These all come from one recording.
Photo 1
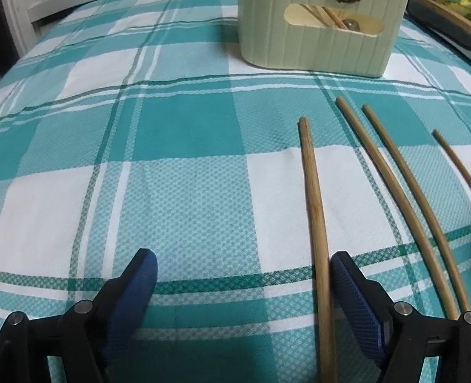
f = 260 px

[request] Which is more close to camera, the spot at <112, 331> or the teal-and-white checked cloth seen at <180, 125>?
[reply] the spot at <112, 331>
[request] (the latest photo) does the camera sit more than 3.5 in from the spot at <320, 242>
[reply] yes
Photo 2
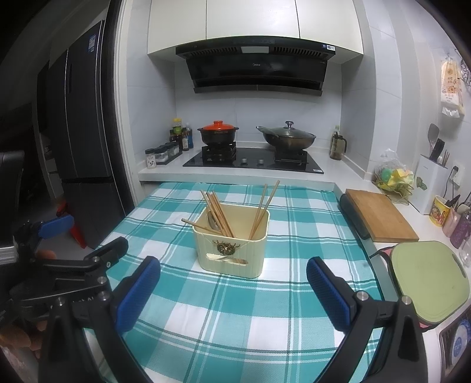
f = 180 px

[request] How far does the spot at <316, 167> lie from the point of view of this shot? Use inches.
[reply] 35.1 in
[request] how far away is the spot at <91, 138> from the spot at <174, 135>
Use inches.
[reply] 23.1 in
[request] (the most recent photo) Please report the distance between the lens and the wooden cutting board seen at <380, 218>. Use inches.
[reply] 17.3 in
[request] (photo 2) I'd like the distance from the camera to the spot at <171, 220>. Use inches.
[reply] 24.0 in
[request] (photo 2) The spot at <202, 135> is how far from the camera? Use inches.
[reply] 39.8 in
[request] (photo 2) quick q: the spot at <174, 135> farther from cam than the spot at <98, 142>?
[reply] yes
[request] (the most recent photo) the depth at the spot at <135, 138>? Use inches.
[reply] 32.8 in
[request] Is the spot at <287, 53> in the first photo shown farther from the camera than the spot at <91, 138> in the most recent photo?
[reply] no
